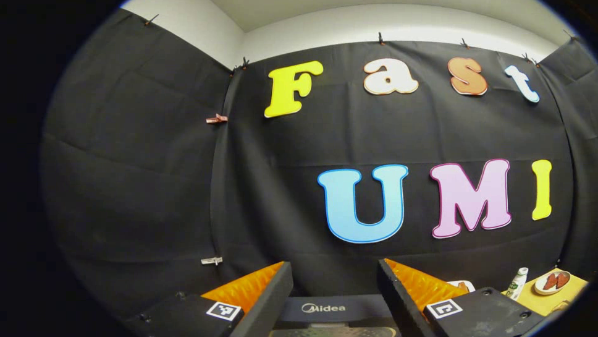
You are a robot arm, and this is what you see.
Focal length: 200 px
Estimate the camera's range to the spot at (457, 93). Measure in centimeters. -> around 57.9 centimeters
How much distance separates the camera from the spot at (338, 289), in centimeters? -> around 61.1 centimeters
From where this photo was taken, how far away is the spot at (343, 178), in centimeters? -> around 69.6 centimeters
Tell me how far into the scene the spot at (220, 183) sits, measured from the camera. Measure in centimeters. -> around 87.8 centimeters
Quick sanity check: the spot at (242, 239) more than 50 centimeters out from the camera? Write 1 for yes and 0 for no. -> 1
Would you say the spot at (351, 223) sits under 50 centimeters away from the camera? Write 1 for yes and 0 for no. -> 0
